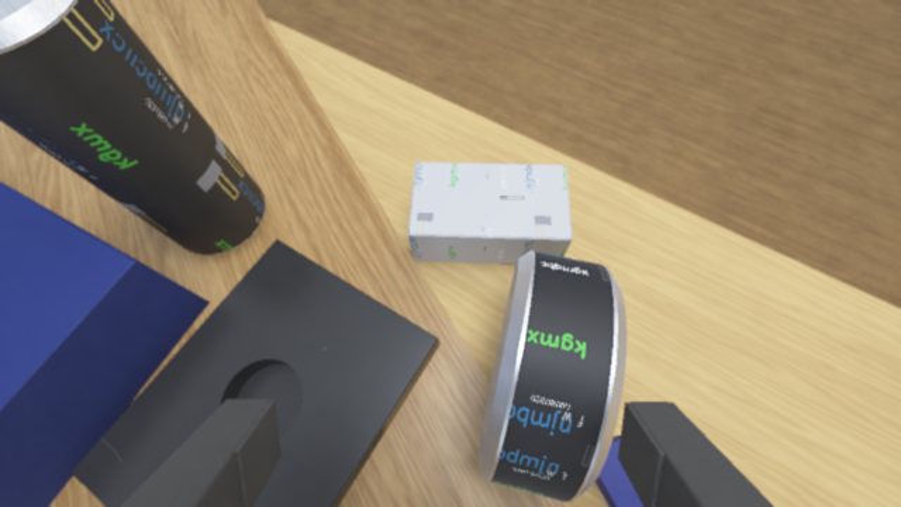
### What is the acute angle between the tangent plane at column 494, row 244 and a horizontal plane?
89 degrees

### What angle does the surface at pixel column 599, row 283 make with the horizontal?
33 degrees

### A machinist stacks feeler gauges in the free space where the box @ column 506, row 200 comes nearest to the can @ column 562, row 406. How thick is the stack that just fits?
17 millimeters

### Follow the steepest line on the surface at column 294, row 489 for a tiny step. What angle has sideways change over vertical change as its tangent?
90 degrees

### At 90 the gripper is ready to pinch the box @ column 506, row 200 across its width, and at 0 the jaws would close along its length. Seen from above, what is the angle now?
3 degrees

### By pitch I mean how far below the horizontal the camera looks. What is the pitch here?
65 degrees

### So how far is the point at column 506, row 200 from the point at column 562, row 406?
110 millimeters

